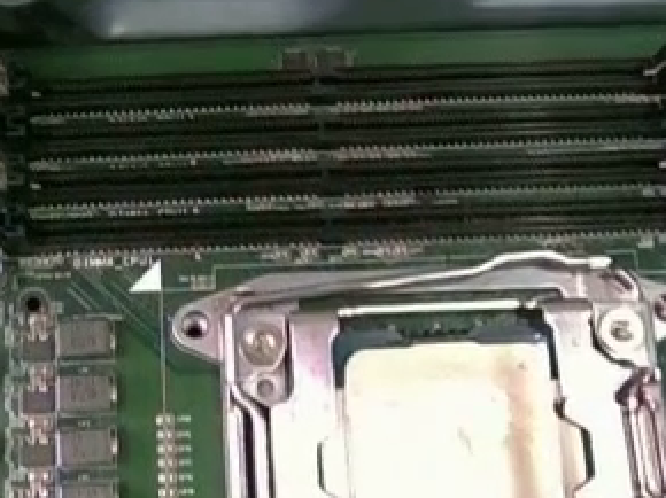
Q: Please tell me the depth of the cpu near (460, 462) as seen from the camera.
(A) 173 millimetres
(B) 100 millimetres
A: A
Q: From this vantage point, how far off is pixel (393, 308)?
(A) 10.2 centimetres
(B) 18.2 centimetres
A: B
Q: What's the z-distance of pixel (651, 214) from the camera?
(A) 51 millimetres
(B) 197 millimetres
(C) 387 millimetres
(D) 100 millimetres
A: B
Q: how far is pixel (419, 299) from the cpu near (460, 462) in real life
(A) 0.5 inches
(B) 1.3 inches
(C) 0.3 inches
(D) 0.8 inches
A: B
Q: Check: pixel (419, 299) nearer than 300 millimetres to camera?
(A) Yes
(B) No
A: A
